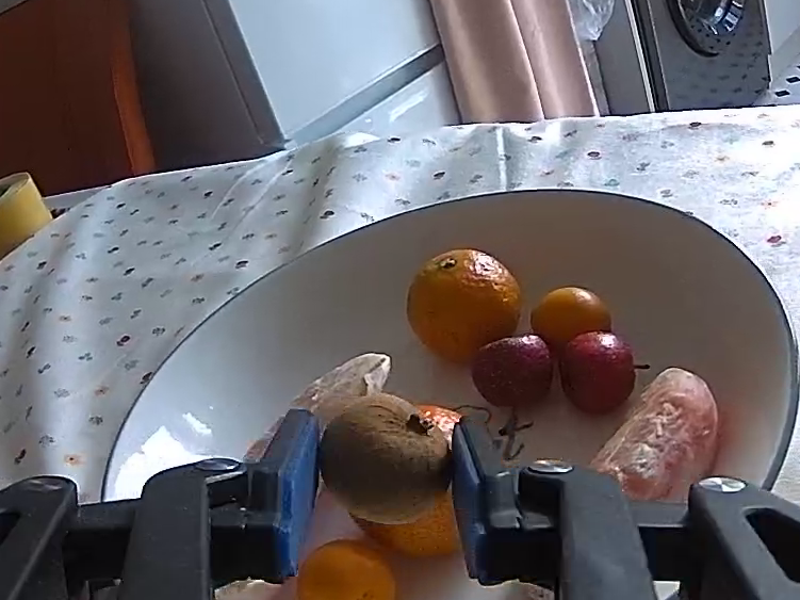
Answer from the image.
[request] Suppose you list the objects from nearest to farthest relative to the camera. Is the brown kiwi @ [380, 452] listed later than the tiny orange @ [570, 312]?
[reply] no
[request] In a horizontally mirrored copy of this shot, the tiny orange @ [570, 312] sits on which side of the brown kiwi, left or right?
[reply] left
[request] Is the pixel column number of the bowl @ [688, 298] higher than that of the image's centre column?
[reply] yes
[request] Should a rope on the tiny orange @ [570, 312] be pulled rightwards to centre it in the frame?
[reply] no
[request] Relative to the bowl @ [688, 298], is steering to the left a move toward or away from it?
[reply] away from
